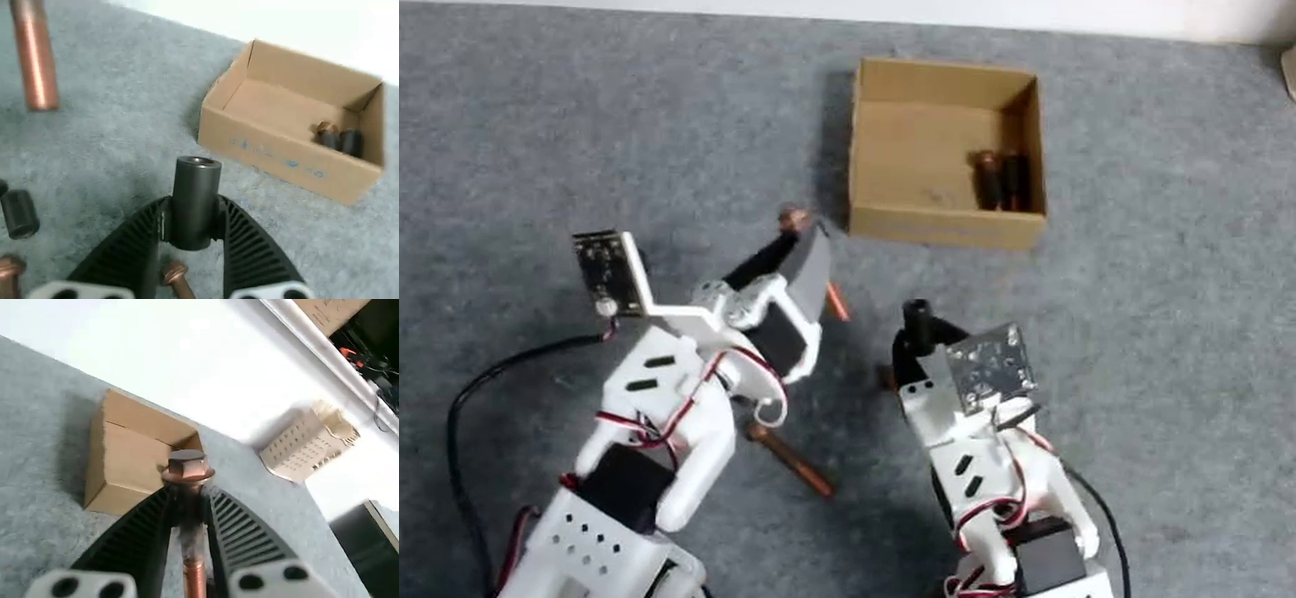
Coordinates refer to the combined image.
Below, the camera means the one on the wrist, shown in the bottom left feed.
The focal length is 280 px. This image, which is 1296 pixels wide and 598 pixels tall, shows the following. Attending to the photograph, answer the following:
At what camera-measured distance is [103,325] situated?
1.263 ft

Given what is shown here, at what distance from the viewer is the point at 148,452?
0.402 m

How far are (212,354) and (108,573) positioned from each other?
424mm

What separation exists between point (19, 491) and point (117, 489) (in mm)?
84

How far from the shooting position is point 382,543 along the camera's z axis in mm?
1079

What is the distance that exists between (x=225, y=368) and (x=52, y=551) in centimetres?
37.4

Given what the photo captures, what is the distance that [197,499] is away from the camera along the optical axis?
12.3cm

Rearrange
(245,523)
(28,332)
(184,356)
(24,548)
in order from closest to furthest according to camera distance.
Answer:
(245,523)
(24,548)
(28,332)
(184,356)

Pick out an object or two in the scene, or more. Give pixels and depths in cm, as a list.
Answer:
- dark panel [367,538]: 111.9 cm
- cream perforated basket [309,444]: 58.0 cm
- white ledge [311,342]: 45.0 cm
- white wall [187,361]: 45.7 cm

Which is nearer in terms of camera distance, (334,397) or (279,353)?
(279,353)

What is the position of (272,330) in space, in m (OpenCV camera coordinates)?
(0.117, -0.189, 0.449)

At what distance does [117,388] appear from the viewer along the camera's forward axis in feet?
1.510

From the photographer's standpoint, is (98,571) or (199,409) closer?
(98,571)

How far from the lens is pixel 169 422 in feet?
1.367

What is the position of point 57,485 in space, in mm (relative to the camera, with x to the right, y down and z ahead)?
(-139, 36, 278)

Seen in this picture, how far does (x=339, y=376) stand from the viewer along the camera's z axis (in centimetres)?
52.5

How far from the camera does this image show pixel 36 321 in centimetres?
36.1

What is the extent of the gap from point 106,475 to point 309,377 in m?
0.441
